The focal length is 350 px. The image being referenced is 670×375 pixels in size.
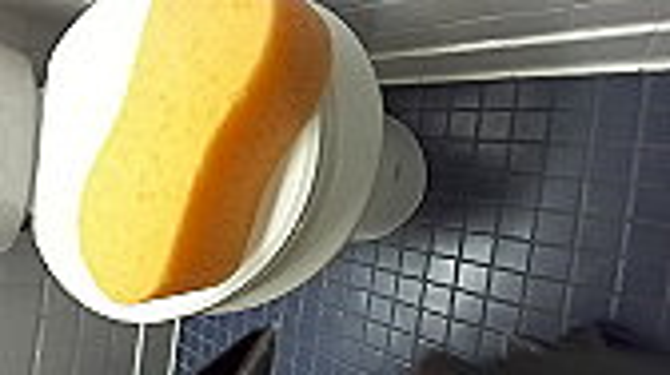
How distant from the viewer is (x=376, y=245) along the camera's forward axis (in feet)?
2.295

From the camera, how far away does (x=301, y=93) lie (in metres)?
0.217

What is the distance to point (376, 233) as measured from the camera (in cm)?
64.7

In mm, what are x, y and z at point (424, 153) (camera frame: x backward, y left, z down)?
(-659, -188, -70)

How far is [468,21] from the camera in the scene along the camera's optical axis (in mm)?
458

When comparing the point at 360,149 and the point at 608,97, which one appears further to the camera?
the point at 608,97

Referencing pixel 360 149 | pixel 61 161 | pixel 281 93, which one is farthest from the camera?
pixel 61 161

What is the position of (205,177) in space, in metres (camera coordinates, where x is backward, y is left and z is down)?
(-0.206, 0.071, -0.008)

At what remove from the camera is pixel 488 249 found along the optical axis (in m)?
0.584

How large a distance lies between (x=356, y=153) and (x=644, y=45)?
1.468ft

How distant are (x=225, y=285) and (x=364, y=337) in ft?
1.666

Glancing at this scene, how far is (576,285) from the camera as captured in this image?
0.514 metres

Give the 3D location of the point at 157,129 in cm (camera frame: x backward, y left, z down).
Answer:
(-22.1, 10.7, -3.9)

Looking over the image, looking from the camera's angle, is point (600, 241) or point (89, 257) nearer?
point (89, 257)

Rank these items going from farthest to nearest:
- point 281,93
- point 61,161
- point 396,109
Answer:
point 396,109 > point 61,161 > point 281,93

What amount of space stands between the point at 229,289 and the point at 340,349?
53.6 centimetres

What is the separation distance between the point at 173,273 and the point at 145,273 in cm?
2.0

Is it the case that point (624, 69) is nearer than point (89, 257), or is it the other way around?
point (89, 257)

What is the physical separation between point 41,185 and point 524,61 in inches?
28.08

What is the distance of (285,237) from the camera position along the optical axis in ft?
0.812

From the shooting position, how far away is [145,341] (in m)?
0.960

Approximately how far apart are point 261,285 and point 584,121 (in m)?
0.532

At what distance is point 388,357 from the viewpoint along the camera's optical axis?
669 millimetres
